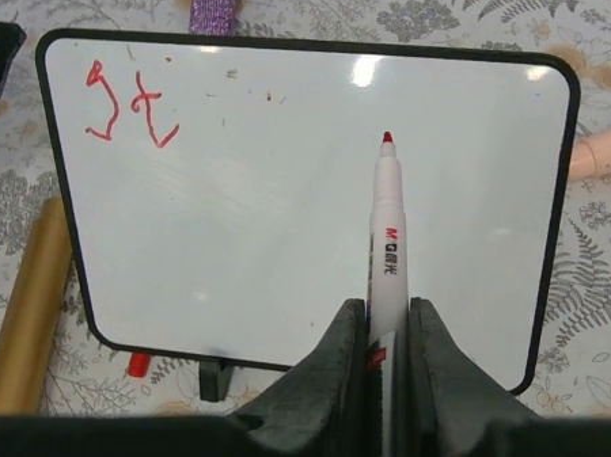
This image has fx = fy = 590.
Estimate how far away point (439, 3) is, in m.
0.548
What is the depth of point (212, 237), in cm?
35.8
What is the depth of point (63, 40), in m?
0.320
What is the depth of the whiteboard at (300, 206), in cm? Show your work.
Physical size ≈ 29.6 cm
Edges: (62, 189), (557, 225)
Apparent size = √((557 - 62)² + (225 - 189)²) = 496 px
Depth = focal length × physical size / apparent size = 590 × 29.6 / 496 = 35.2 cm
